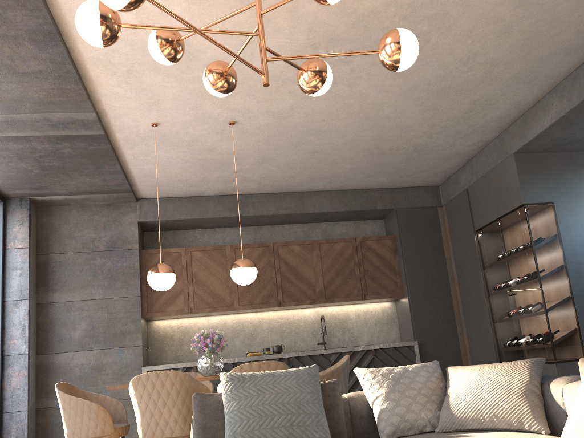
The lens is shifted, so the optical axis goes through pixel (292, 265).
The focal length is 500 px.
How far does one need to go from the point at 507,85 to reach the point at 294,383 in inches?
139

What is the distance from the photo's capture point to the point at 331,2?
2242mm

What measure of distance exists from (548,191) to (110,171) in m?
4.64

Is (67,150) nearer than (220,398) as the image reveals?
No

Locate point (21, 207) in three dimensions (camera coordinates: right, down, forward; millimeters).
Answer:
(-3127, -670, 5833)

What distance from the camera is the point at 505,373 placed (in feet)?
8.27

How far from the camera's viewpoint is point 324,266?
6.70m

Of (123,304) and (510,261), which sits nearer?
(510,261)

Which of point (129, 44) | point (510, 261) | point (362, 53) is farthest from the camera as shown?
point (510, 261)

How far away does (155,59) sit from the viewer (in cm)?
265

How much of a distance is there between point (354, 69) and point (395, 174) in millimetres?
2562

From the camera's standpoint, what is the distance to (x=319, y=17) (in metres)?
3.40

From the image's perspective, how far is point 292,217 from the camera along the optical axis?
267 inches

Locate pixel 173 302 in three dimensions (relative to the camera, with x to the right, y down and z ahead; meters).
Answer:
(-1.49, 0.47, 6.31)

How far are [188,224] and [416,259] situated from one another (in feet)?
10.1

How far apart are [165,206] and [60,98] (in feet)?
8.33

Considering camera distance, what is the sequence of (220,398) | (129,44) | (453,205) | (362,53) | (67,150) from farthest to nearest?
(453,205) > (67,150) > (129,44) > (220,398) > (362,53)

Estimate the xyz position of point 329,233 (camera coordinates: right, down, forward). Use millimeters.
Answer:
(540, -450, 7169)

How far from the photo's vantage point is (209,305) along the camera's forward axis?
6.37m

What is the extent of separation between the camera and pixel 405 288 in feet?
21.9

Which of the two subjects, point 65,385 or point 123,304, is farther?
point 123,304

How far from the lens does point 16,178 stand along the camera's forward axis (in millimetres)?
5318

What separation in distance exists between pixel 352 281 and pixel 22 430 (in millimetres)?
4198
